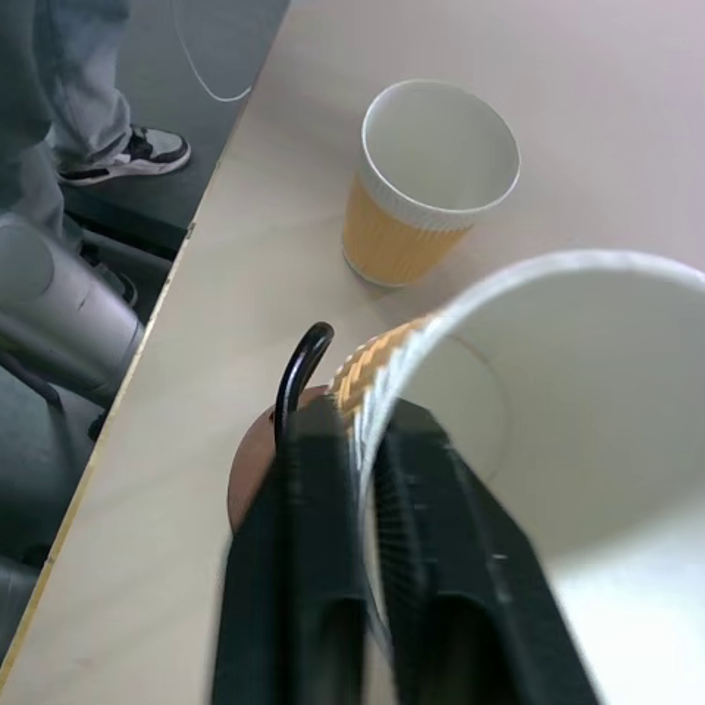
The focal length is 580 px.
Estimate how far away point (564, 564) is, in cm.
12.5
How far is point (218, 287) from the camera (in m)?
0.309
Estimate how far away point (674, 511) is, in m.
0.113
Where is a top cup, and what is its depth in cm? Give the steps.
Position in the image: (438, 165)
Opposite edges: (344, 241), (486, 103)
Size in the image = √((486 − 344)² + (241 − 103)²) = 198 px
Real size ≈ 9.2 cm
Distance = focal length × real size ÷ size in the image = 580 × 9.2 ÷ 198 = 26.9 cm
